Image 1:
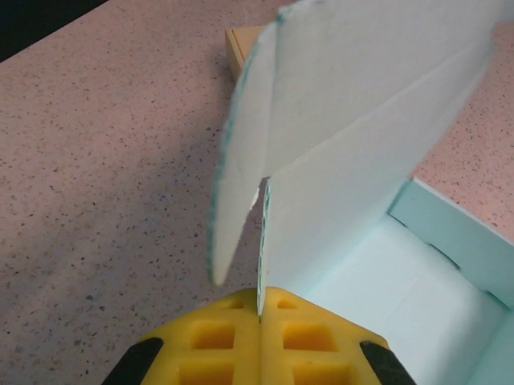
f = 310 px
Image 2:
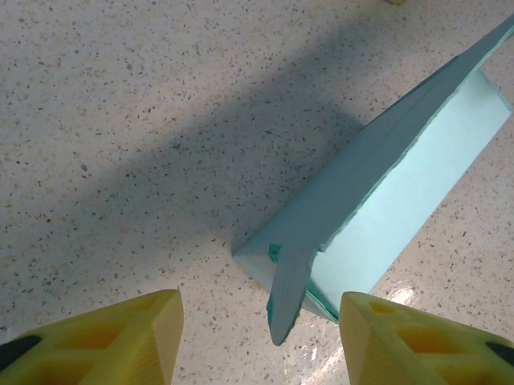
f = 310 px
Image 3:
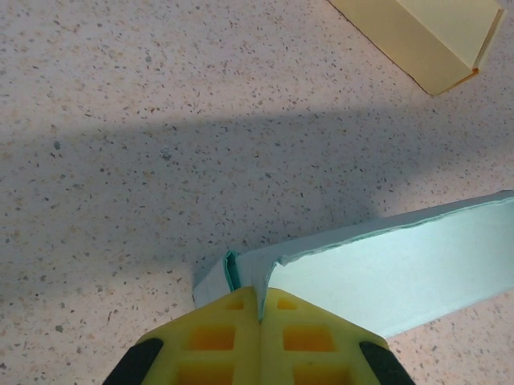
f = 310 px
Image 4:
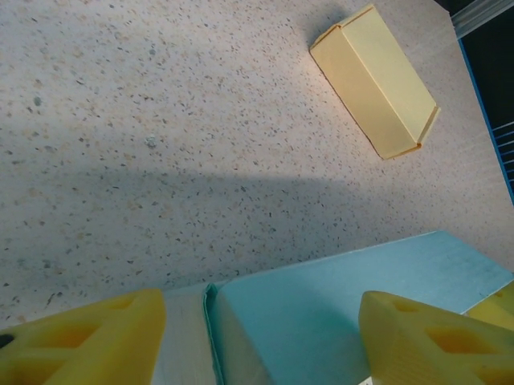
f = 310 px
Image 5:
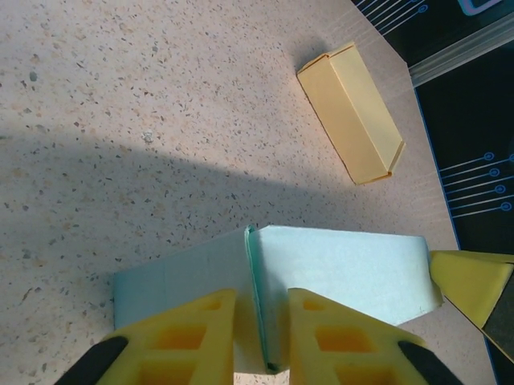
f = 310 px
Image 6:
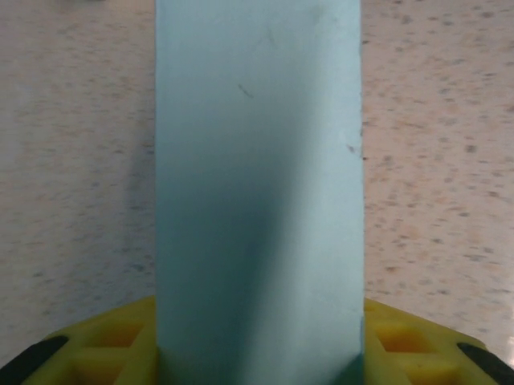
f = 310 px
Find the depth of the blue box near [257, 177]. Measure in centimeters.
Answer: 5.8
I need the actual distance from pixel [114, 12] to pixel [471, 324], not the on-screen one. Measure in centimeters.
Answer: 27.1
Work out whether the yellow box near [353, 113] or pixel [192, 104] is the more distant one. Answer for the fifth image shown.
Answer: yellow box near [353, 113]
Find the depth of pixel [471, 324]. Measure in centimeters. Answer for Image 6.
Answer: 14.4
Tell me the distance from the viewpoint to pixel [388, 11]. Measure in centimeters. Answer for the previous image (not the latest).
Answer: 61.7
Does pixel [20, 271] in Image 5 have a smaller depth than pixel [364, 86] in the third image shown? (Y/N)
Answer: Y
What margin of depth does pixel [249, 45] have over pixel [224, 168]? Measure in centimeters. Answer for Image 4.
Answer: 5.3
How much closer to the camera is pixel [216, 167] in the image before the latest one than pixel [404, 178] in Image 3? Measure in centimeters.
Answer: 4.1
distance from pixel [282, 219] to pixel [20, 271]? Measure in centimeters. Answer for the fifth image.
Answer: 17.9
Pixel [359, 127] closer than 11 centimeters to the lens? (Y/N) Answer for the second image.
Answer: N
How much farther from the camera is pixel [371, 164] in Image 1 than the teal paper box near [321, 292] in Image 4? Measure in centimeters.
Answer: 2.5
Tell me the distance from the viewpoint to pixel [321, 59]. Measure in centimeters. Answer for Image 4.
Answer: 32.7
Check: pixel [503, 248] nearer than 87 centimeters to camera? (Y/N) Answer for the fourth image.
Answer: Y
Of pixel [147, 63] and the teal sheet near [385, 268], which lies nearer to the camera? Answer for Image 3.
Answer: teal sheet near [385, 268]
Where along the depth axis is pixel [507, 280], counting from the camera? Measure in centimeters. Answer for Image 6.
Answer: 14.1
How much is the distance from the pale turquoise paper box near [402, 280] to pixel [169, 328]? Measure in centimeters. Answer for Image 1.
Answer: 19.2
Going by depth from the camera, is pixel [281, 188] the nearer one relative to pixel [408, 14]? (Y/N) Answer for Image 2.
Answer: Y
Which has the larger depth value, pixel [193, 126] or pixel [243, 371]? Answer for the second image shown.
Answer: pixel [193, 126]
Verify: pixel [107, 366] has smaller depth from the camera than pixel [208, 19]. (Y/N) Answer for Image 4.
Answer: Y
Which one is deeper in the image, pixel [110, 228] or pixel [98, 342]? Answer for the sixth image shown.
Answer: pixel [110, 228]
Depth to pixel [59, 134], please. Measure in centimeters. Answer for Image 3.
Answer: 19.0
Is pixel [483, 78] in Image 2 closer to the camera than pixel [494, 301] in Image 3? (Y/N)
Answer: Y
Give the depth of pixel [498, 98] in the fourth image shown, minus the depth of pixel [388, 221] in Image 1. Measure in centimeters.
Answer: 39.7
